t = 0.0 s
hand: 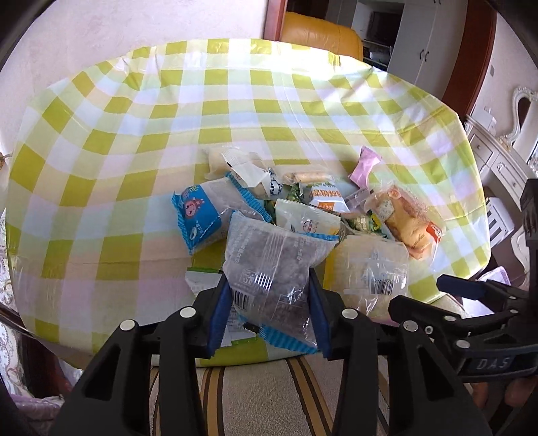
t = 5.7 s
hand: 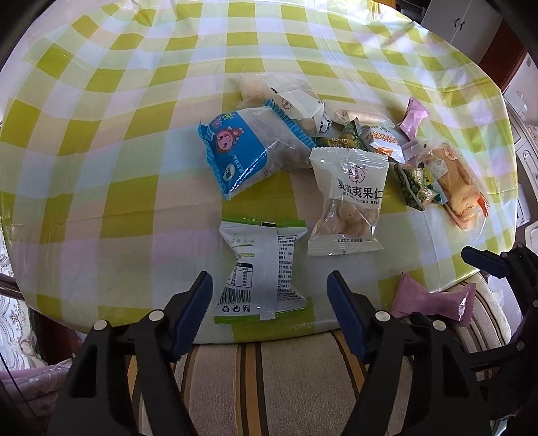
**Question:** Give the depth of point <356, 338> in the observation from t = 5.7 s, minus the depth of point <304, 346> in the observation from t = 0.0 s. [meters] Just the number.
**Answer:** -0.032

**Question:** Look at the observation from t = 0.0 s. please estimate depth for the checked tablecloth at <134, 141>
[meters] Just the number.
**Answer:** 0.295

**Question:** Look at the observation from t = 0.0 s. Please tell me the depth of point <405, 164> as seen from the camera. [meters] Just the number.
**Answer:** 0.355

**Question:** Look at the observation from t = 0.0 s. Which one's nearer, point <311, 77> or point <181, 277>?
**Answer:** point <181, 277>

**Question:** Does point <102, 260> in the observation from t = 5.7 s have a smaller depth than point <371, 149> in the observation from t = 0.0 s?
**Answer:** yes

